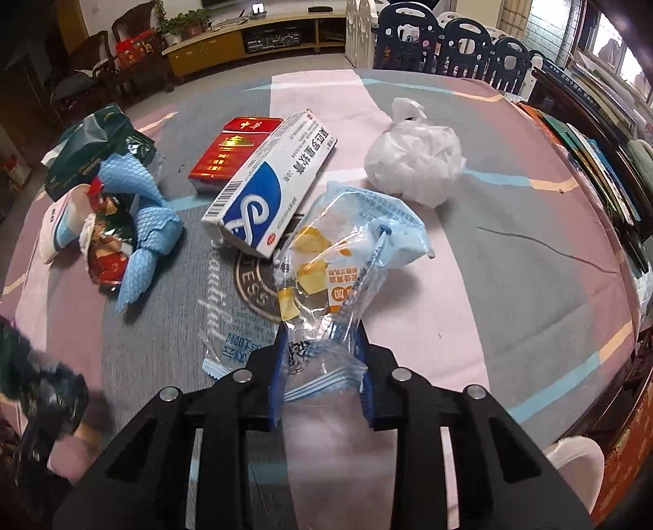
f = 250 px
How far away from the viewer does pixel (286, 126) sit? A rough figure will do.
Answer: It's 7in away.
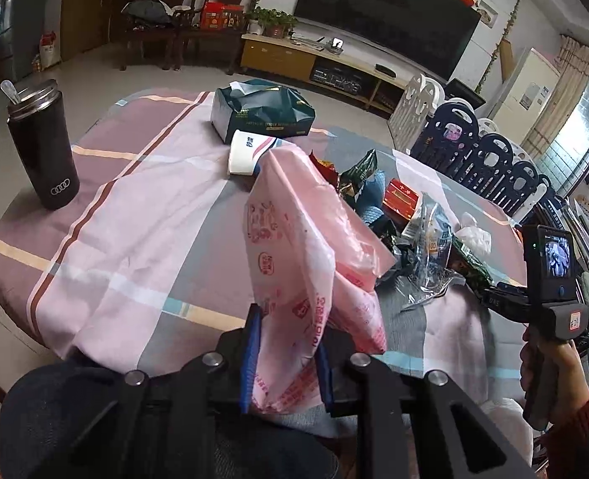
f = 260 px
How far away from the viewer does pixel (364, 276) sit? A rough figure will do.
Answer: It's 4in away.
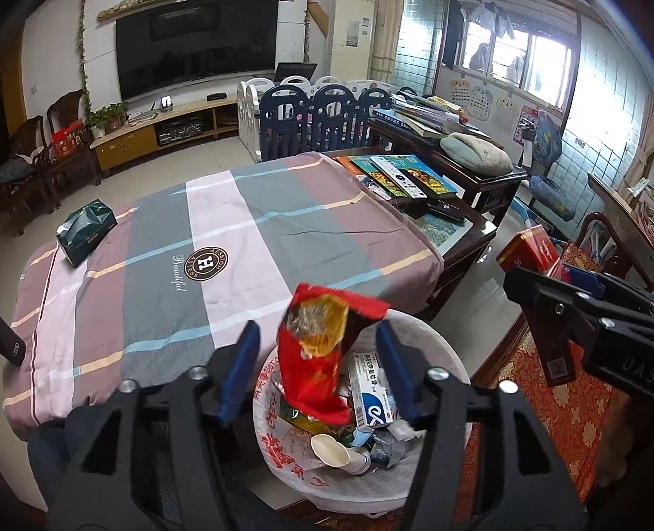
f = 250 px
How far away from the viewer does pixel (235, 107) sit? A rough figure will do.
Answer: It's 78in away.
